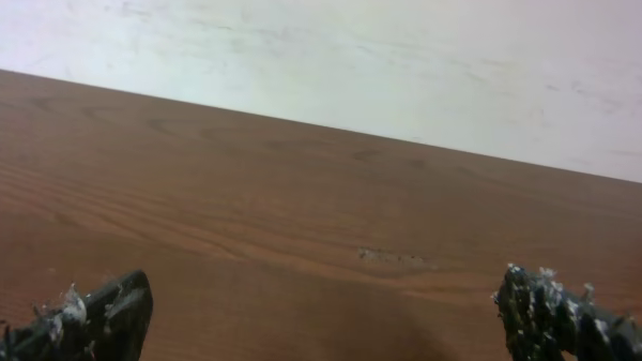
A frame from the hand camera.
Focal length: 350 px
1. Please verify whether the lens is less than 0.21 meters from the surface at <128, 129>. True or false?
false
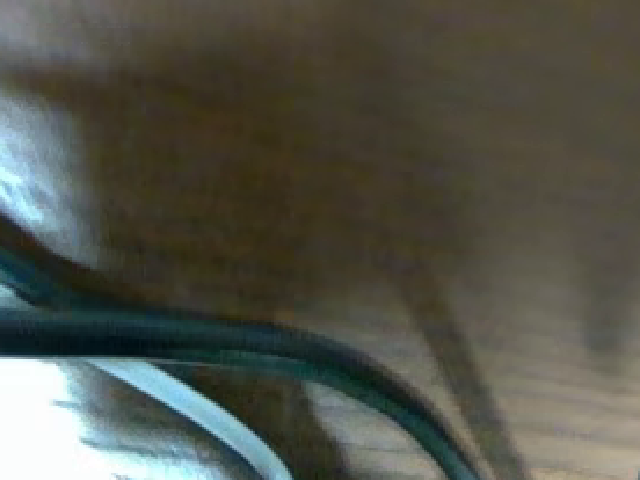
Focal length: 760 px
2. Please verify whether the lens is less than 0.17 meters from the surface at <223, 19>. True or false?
true
